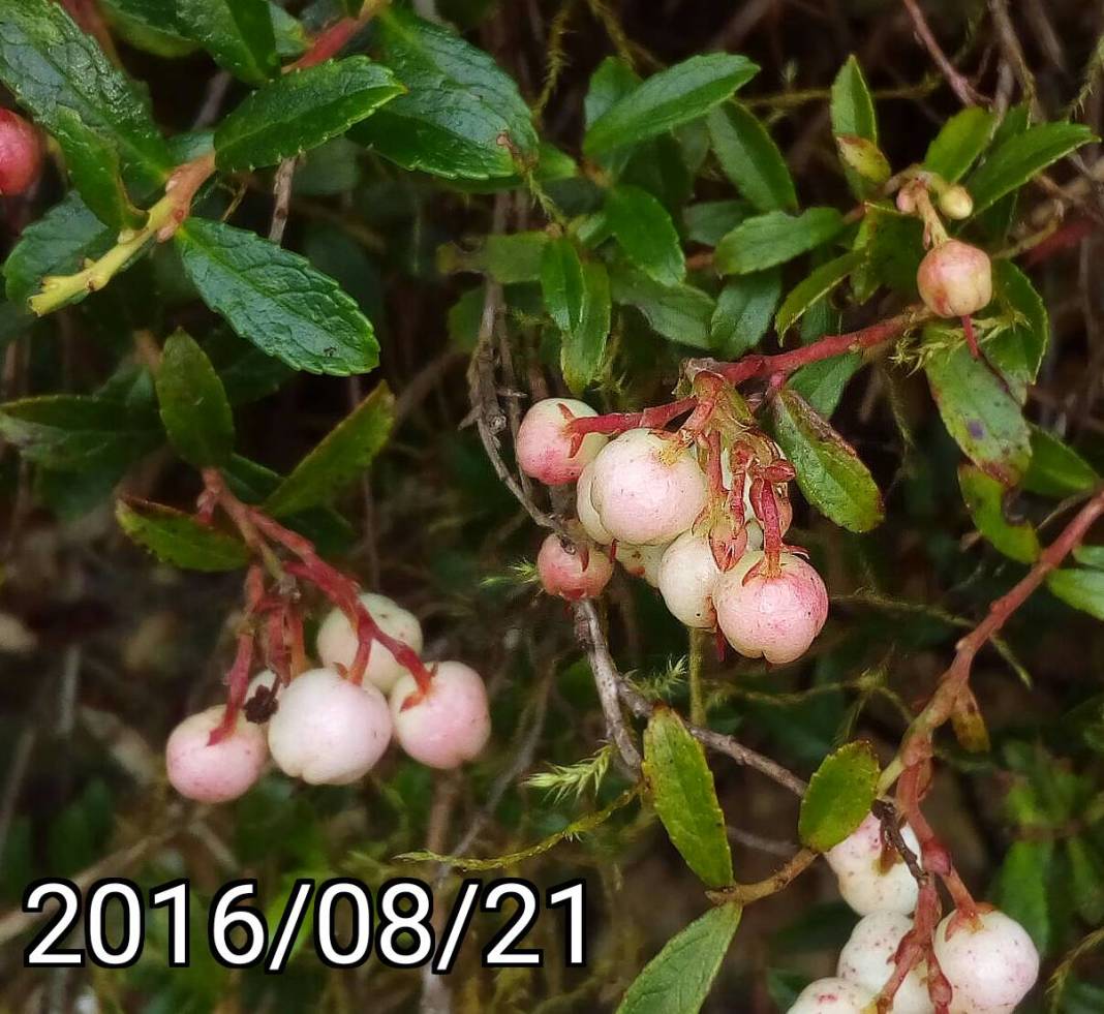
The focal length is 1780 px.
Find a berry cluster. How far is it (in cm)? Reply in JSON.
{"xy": [679, 514], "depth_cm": 9.1}
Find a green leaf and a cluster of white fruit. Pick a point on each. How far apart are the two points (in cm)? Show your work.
Green leaf: at (277, 300), depth: about 10.1 cm
Cluster of white fruit: at (336, 716), depth: about 10.5 cm
Gap across the image: about 2.4 cm
Depth gap = 10.5 - 10.1 = 0.4 cm
Total distance = sqrt(gap across the image^2 + depth gap^2) = sqrt(2.4^2 + 0.4^2) = 2.4 cm
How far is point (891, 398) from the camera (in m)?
0.114
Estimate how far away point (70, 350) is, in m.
0.134
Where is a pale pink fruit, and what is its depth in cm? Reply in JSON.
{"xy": [328, 729], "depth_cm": 10.5}
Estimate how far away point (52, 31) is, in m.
0.101
